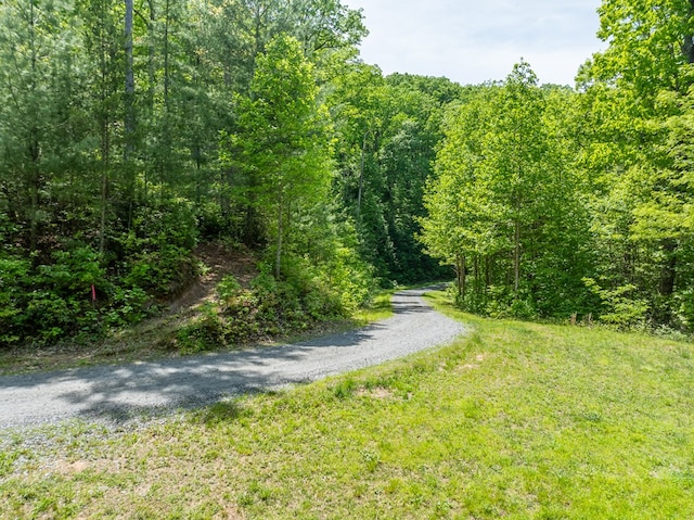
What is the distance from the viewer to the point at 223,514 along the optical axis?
4453mm

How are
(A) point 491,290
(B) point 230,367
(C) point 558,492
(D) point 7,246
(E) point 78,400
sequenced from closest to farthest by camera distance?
(C) point 558,492, (E) point 78,400, (B) point 230,367, (D) point 7,246, (A) point 491,290

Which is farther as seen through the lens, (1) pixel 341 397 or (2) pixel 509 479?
(1) pixel 341 397

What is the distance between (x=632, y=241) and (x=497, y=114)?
26.6ft

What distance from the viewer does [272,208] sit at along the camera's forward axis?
49.3 ft

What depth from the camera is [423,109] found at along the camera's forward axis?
48.5 meters

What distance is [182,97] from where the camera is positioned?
1480 cm

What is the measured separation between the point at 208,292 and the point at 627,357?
41.1 feet

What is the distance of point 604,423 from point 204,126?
15.1 meters

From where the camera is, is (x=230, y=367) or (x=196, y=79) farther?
(x=196, y=79)

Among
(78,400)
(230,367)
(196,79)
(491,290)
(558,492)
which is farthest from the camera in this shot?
(491,290)

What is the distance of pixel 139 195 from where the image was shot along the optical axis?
43.8 ft

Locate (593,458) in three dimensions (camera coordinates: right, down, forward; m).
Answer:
(3.70, 2.97, 5.75)

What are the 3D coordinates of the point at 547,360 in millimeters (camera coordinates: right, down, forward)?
(5139, 2590, 9859)

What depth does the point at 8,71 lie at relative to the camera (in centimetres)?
1048

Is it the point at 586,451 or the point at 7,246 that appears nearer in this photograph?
the point at 586,451

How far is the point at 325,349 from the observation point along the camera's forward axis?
34.6 ft

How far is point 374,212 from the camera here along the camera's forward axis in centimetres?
3938

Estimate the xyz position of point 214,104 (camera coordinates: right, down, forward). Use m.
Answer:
(-5.17, -6.03, 14.93)

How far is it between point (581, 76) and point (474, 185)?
7.98 m

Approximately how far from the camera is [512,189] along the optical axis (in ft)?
52.7

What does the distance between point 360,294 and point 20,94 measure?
14721 millimetres

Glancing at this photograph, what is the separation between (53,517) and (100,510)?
431 millimetres
